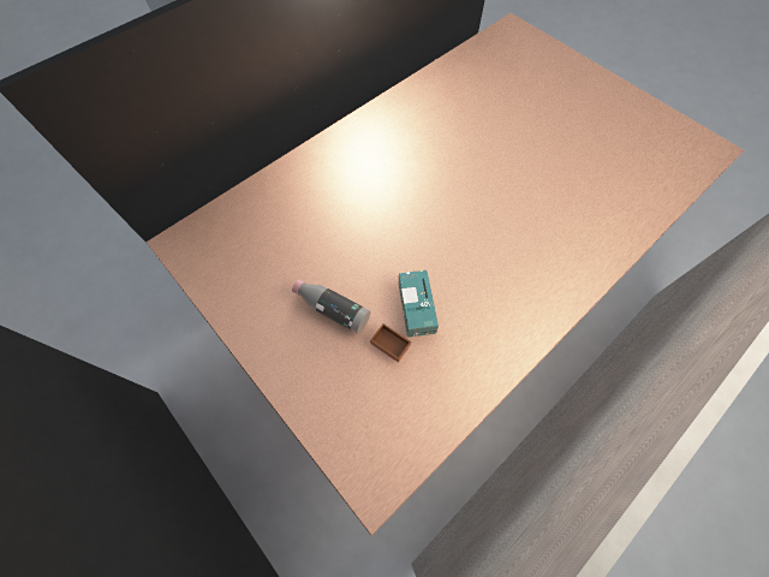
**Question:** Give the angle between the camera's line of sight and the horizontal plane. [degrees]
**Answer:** About 64°

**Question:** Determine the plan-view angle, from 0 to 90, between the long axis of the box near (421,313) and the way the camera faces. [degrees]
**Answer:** About 8°

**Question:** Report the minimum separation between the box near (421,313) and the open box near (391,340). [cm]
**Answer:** About 0.9 centimeters

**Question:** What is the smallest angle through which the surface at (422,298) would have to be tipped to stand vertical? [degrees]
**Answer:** About 90°

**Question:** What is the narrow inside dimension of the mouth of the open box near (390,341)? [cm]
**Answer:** About 3.7 centimeters

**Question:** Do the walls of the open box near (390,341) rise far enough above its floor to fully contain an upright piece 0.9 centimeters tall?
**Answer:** Yes

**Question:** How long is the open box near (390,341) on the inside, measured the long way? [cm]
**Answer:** About 6.0 centimeters

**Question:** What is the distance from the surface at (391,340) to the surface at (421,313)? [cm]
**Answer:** About 8.2 centimeters

